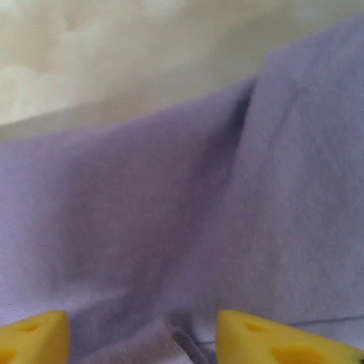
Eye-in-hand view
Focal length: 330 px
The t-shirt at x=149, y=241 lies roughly 3.2 cm from the fingertips.
